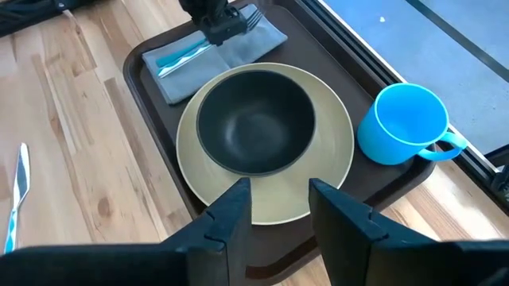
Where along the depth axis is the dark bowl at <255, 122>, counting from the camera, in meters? It's 0.384 meters away.
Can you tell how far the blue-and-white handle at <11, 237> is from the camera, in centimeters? Approximately 35.8 centimeters.
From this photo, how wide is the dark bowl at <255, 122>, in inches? It's about 5.8 inches across.
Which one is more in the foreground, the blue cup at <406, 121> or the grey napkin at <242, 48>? Looks like the blue cup.
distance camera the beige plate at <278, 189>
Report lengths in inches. It's about 14.4 inches away.
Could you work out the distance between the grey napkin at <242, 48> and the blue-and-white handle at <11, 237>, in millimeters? roughly 450 millimeters
